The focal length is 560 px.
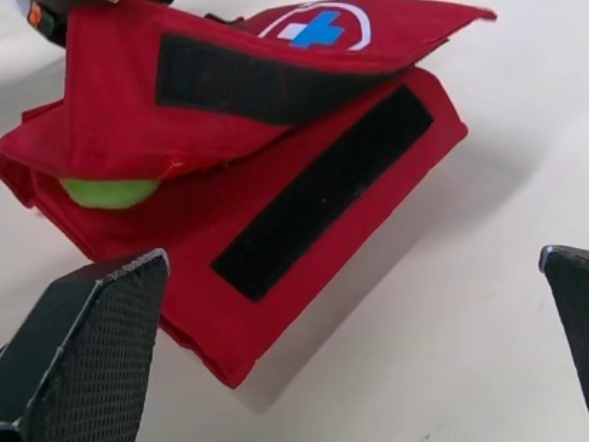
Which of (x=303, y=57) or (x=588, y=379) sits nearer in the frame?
(x=588, y=379)

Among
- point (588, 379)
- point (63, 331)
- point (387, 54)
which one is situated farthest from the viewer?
point (387, 54)

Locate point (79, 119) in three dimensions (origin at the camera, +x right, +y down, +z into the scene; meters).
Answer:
(-0.072, -0.034, 0.185)

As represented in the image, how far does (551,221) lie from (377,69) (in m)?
0.12

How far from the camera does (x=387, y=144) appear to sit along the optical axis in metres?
0.24

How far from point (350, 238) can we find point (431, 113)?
0.07 metres

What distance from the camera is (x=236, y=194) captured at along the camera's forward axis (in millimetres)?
229

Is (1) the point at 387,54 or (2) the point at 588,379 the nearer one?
(2) the point at 588,379

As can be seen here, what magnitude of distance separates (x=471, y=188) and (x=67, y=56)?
0.20 metres

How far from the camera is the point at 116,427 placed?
0.246 feet

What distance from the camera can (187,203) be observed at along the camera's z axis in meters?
0.23

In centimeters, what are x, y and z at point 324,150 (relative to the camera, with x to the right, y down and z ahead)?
(1.3, -3.0, 23.8)

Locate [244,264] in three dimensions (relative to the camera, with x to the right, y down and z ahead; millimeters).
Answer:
(-19, 17, 215)

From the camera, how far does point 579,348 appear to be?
0.297ft

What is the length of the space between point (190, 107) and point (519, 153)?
18.9 centimetres

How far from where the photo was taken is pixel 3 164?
0.782ft

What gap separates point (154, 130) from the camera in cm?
19.7

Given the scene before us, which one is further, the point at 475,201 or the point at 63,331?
the point at 475,201

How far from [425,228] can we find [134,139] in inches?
5.64

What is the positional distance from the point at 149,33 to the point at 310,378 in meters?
0.14

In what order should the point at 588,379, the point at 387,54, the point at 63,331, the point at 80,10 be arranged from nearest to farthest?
the point at 63,331 → the point at 588,379 → the point at 80,10 → the point at 387,54

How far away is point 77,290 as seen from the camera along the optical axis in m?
0.08

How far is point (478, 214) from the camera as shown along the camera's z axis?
27.4cm
